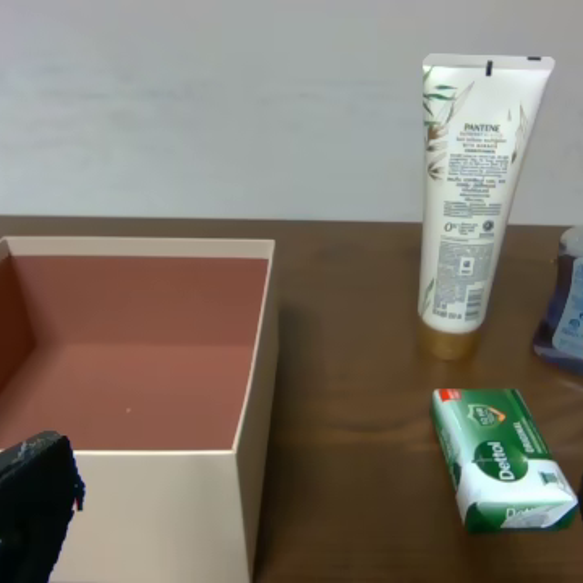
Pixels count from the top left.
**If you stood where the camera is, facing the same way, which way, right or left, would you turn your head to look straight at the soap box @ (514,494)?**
right

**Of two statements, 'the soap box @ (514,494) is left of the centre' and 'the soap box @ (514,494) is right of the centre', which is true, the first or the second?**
the second

